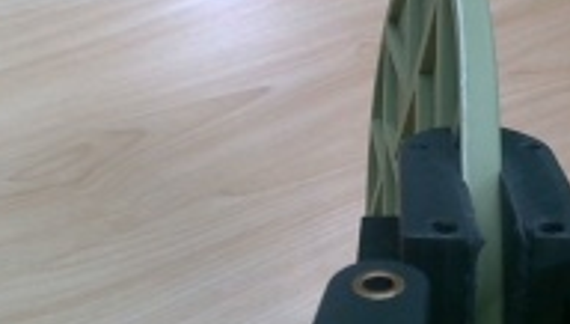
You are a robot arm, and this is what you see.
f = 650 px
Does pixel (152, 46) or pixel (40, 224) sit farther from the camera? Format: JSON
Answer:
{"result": "pixel (152, 46)"}
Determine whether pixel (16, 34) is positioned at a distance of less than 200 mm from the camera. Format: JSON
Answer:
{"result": false}
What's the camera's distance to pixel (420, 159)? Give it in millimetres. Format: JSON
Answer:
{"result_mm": 96}
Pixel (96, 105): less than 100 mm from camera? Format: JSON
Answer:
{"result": false}
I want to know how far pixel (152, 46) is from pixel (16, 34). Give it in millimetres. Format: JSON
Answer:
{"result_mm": 67}
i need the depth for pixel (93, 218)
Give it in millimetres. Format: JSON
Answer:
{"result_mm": 303}
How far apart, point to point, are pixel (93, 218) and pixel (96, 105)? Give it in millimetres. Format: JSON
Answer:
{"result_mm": 67}
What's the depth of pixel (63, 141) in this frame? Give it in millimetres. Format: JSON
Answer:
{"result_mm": 326}
